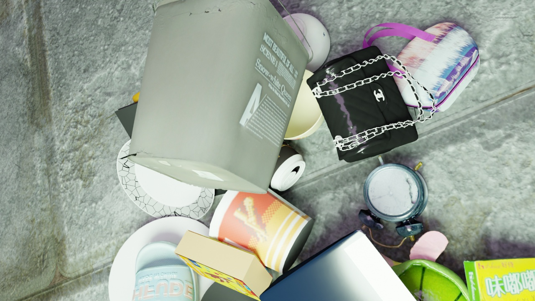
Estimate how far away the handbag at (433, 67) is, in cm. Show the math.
Edge pixels: (362, 46), (477, 46)
Actual size ≈ 17.5 cm
Size in pixels = 477 − 362 = 115 px
Focal length ≈ 380 px
Distance = focal length × actual size / size in pixels = 380 × 17.5 / 115 = 57.8 cm
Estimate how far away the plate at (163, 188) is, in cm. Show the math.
Edge pixels: (117, 156), (209, 210)
Actual size ≈ 19.3 cm
Size in pixels = √((209 − 117)² + (210 − 156)²) = 107 px
Distance = focal length × actual size / size in pixels = 380 × 19.3 / 107 = 68.5 cm
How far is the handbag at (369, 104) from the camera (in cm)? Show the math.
Edge pixels: (346, 54), (385, 153)
Actual size ≈ 14.9 cm
Size in pixels = √((385 − 346)² + (153 − 54)²) = 106 px
Distance = focal length × actual size / size in pixels = 380 × 14.9 / 106 = 53.4 cm
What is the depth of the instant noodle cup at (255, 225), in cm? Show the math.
Edge pixels: (219, 202), (303, 247)
Actual size ≈ 14.9 cm
Size in pixels = √((303 − 219)² + (247 − 202)²) = 95 px
Distance = focal length × actual size / size in pixels = 380 × 14.9 / 95 = 59.6 cm
